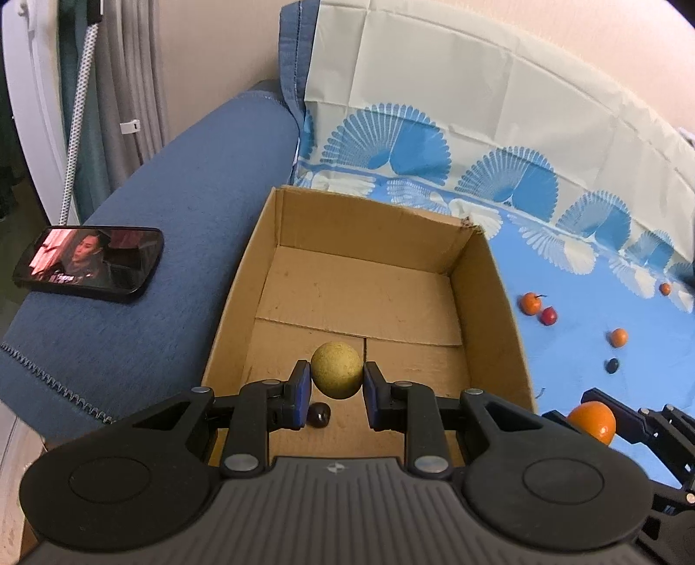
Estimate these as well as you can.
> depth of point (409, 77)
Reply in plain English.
Somewhere near 20.2 inches.
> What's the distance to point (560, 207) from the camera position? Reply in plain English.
The depth is 24.8 inches.
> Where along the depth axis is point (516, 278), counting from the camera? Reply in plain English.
I'd estimate 20.9 inches.
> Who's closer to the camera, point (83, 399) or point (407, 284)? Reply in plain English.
Point (83, 399) is closer to the camera.
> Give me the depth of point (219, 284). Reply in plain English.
Its depth is about 12.1 inches.
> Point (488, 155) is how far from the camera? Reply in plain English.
It's about 23.0 inches away.
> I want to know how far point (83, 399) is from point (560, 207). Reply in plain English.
Close to 35.4 inches.
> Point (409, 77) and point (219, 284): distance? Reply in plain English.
approx 20.5 inches
